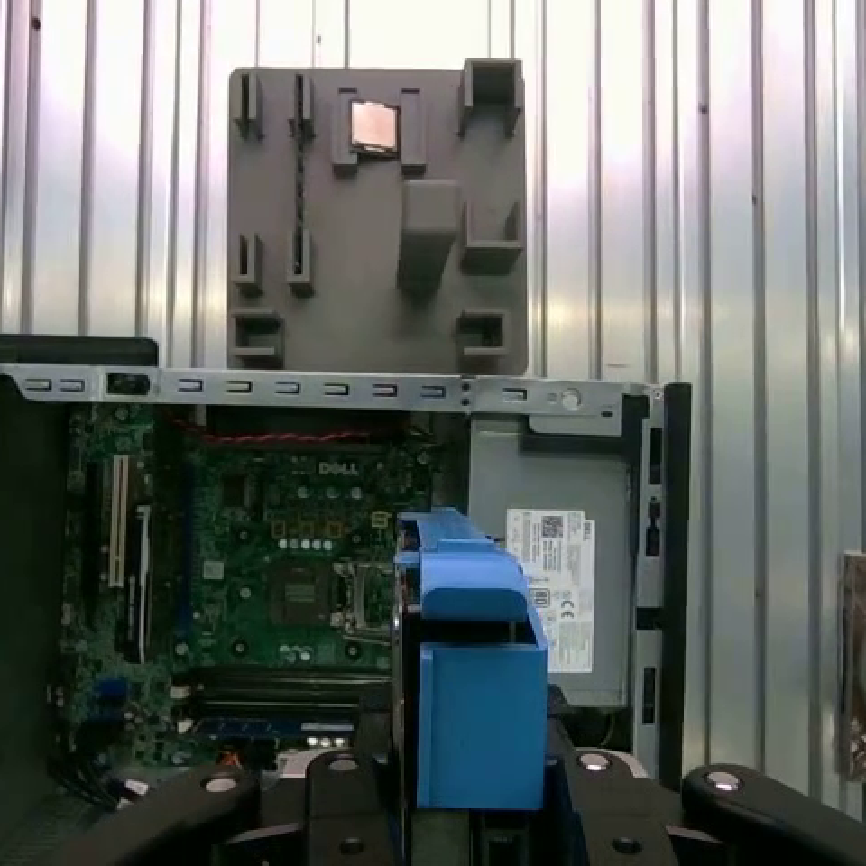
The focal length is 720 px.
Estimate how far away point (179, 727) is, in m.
0.449
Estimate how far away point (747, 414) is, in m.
0.513
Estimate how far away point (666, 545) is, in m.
0.333
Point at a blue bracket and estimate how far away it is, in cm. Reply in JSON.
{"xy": [482, 672], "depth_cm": 11.4}
